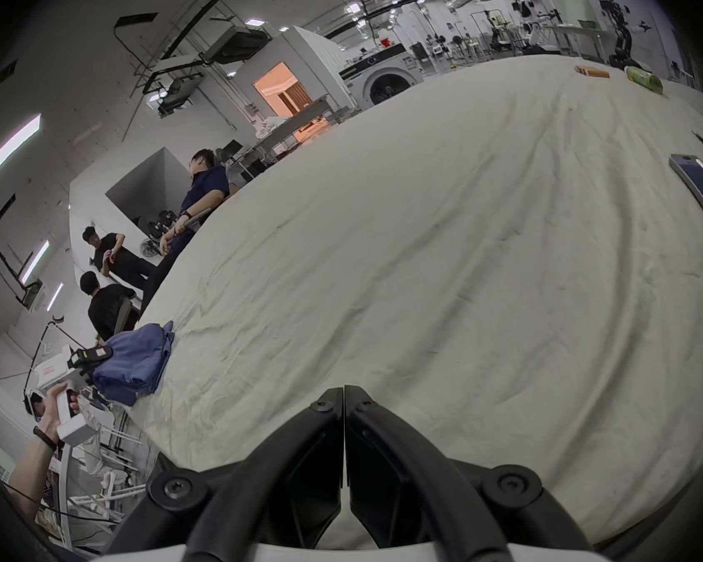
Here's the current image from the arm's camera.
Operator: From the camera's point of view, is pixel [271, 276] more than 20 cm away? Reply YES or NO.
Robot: YES
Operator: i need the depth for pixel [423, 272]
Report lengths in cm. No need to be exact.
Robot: about 17 cm
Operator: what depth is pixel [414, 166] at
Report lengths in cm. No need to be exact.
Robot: about 27 cm
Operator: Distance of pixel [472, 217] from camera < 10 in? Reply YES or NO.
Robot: YES
